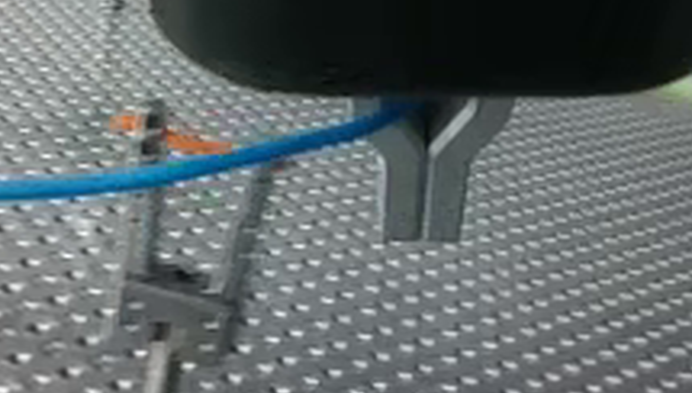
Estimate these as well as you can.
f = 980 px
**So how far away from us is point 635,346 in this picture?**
503 mm.

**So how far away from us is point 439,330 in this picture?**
Depth: 471 mm.

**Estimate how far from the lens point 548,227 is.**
About 593 mm.

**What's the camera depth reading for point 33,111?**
I'd say 557 mm.

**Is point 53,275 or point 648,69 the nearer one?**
Point 648,69, it seems.

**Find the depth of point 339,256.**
I'd say 506 mm.

